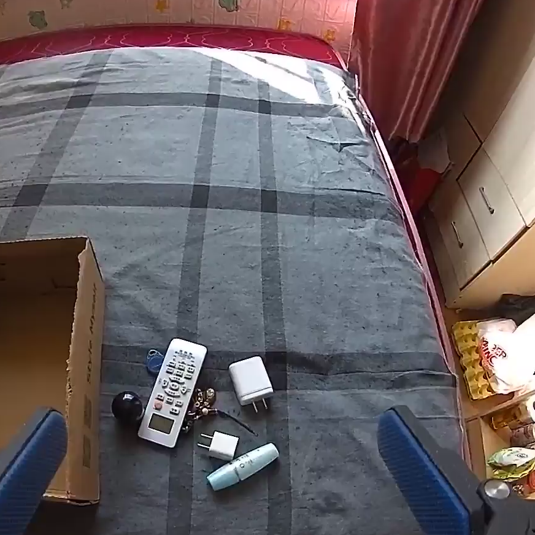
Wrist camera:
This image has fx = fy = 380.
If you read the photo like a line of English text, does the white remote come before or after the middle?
Before.

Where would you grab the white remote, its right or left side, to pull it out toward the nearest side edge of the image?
Left.

